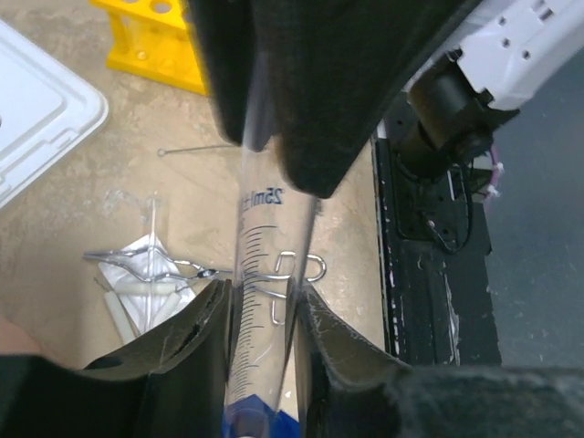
The photo places the point at (397, 330) at a depth of 394 millimetres.
Depth comparison of the point at (368, 161) and the point at (434, 132): the farther is the point at (368, 161).
The 3D distance between the point at (465, 355) and the point at (347, 157) comes to 382 millimetres.
Taking the point at (347, 157) as the reference, the point at (489, 257) is farther away by 363 millimetres.
